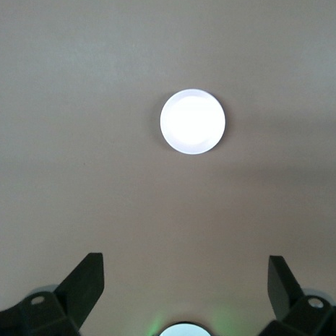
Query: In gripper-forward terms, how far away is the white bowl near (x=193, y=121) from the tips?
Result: 0.404 m.
